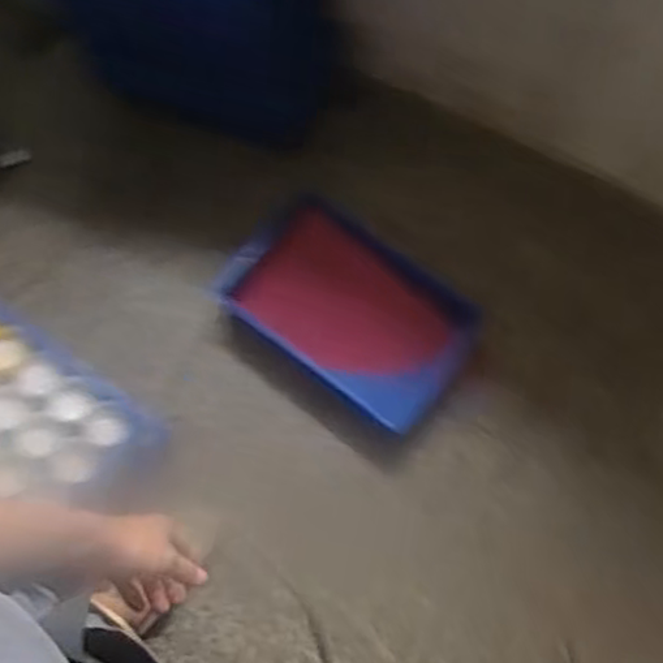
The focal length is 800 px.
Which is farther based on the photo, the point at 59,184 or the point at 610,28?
the point at 59,184

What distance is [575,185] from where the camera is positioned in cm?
150.3

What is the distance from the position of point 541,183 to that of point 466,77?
9.61 inches

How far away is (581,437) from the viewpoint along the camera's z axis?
4.710 ft

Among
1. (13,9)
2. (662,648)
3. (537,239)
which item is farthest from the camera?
(13,9)

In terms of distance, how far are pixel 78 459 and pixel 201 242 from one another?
539 mm

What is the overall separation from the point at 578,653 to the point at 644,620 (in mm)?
128

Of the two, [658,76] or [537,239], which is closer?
[658,76]

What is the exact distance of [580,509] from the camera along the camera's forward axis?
139.3cm

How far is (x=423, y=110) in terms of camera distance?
154.8cm

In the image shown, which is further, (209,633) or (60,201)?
(60,201)

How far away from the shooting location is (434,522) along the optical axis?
53.28 inches

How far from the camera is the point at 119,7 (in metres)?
1.27

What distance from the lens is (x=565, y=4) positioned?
1252 millimetres

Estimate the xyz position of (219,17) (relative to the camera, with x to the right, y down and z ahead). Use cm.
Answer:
(-16.7, -46.9, 119.2)

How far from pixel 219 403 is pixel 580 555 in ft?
2.23

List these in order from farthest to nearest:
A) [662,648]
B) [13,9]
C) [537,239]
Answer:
1. [13,9]
2. [537,239]
3. [662,648]

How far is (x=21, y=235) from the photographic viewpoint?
1.59 m

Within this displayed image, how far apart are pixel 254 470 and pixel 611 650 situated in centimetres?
67.4

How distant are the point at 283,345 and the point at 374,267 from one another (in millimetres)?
221

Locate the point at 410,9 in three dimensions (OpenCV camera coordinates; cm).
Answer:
(13.6, -55.0, 135.4)

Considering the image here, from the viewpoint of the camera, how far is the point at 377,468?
4.522 feet

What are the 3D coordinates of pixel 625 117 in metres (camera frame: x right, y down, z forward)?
(0.512, -0.372, 1.373)
